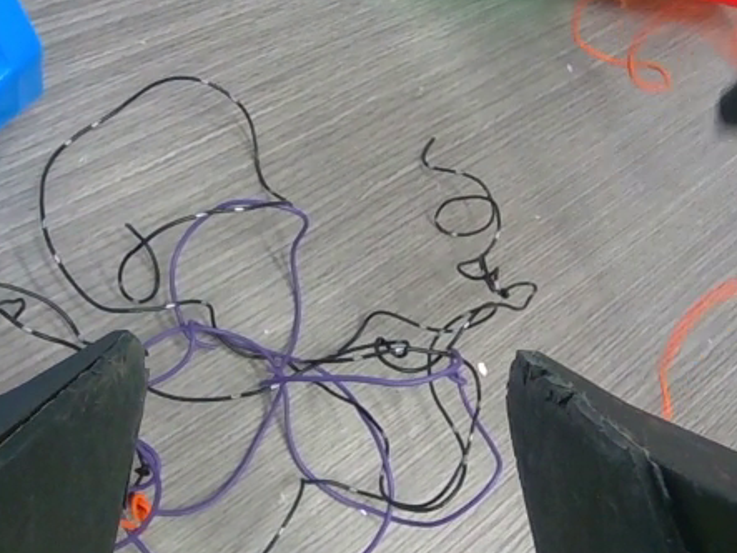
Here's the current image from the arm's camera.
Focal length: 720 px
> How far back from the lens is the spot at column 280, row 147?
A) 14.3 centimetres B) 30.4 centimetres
B
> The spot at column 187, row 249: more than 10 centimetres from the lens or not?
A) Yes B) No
A
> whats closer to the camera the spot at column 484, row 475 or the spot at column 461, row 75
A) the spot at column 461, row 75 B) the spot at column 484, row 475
B
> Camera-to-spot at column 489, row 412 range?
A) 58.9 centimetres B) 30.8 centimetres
B
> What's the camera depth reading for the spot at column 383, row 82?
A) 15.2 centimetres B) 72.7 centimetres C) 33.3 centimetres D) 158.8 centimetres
C
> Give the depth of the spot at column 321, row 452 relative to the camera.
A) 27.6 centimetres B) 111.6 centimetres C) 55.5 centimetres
A
